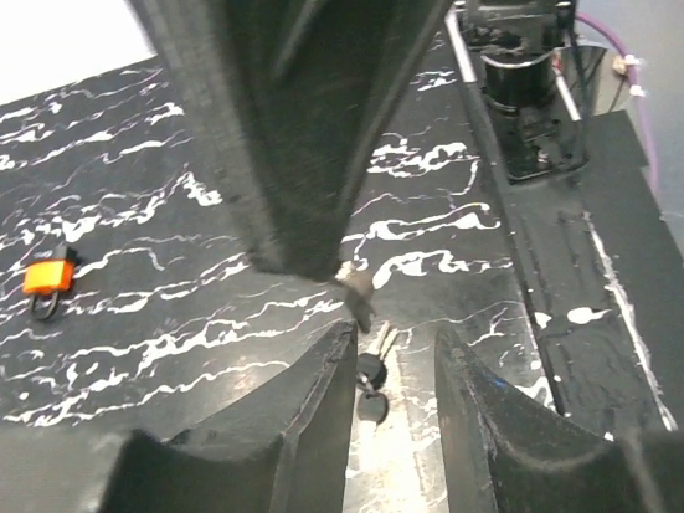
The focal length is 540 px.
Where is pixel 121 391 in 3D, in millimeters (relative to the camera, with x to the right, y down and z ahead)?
(-187, 116, 476)

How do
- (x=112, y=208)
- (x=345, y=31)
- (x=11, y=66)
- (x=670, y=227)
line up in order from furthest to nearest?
(x=11, y=66) → (x=112, y=208) → (x=670, y=227) → (x=345, y=31)

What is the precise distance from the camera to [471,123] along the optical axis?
0.50m

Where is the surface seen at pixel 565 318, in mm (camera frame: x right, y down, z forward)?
(168, 47, 386)

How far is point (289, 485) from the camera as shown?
0.215ft

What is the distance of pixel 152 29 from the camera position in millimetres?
92

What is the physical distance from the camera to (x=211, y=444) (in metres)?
0.07

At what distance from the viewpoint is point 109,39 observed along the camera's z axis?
28.78 inches

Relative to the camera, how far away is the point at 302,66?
3.72 inches

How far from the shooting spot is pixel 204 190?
559mm

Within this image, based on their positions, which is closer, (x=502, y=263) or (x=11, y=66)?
(x=502, y=263)

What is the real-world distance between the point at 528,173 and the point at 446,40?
197 mm

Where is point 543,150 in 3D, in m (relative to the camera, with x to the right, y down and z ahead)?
(0.175, -0.092, 0.452)

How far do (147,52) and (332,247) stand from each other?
692mm

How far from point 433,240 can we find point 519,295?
3.44 inches

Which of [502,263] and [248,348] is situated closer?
[502,263]

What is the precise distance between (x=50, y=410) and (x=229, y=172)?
0.48m

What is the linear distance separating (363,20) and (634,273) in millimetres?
360

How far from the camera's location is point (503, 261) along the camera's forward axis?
1.389 feet

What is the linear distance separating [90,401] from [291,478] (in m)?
0.47

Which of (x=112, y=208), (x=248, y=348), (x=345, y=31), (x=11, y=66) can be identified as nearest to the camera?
(x=345, y=31)

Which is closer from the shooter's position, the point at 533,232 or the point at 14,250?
the point at 533,232

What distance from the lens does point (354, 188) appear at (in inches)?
4.13
